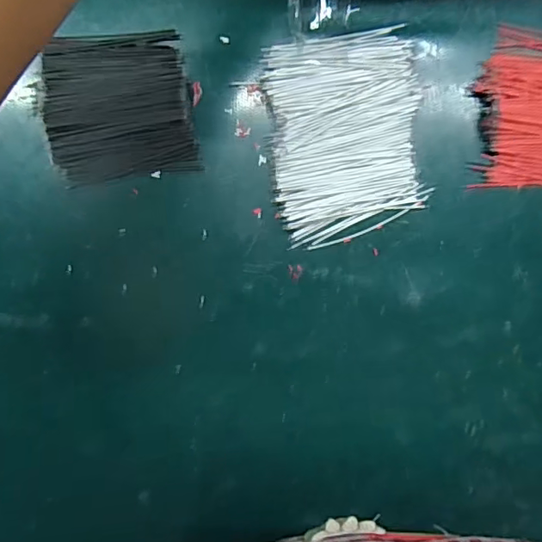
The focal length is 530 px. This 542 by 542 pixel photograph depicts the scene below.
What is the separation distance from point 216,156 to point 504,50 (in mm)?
188

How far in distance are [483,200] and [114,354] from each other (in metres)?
0.248

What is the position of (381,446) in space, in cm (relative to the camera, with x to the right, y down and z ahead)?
(6.8, 10.9, 33.5)

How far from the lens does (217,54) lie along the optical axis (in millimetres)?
323

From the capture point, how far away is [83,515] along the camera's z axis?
32.1 centimetres

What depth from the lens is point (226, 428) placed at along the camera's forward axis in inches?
13.08

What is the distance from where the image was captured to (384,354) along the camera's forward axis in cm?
33.7

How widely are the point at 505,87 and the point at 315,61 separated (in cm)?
11.5

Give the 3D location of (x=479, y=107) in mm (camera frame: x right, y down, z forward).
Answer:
(129, -101, 335)

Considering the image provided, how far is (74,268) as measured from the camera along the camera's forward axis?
12.73 inches

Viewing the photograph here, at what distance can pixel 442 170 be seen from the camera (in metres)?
0.333

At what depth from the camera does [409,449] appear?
338 millimetres

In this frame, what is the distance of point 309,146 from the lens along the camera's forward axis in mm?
322

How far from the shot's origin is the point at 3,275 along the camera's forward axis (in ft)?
1.045

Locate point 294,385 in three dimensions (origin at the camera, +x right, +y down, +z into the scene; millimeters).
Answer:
(14, 71, 333)

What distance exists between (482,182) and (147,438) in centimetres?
26.1

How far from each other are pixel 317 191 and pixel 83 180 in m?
0.143

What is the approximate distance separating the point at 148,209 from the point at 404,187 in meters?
0.158
